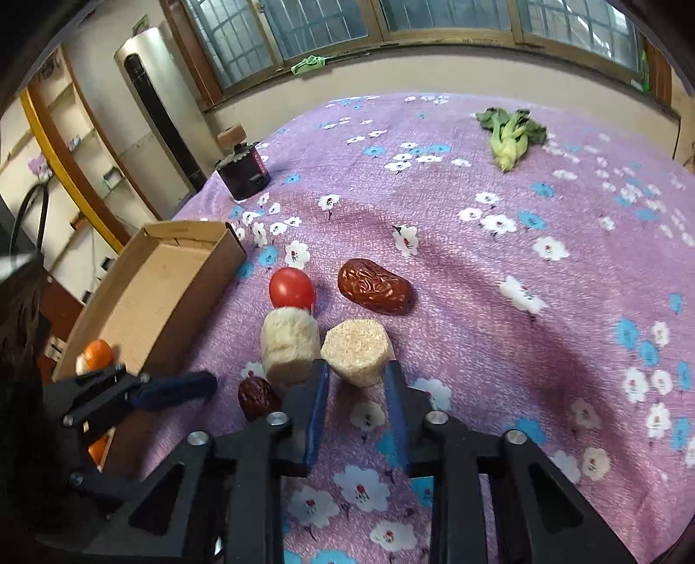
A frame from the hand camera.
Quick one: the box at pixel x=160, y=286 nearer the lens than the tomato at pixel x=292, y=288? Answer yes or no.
no
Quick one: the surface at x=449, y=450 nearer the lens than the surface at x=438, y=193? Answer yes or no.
yes
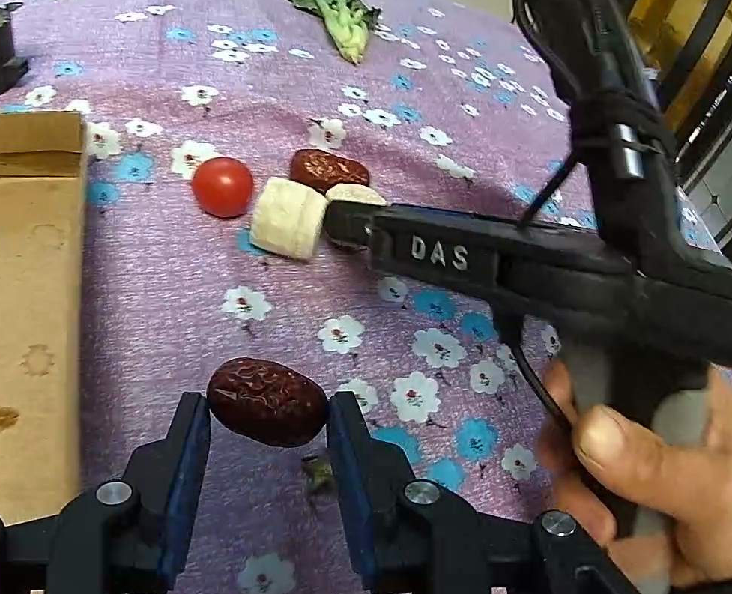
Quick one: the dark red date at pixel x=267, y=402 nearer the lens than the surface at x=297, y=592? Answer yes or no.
yes
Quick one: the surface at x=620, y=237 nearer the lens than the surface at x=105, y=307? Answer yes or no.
yes
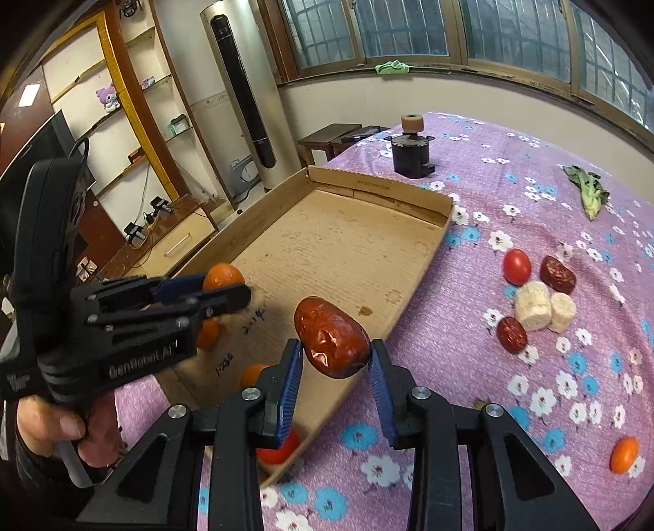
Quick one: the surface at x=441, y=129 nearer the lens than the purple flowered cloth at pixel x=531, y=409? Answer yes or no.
no
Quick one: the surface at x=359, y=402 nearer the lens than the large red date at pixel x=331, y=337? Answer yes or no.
no
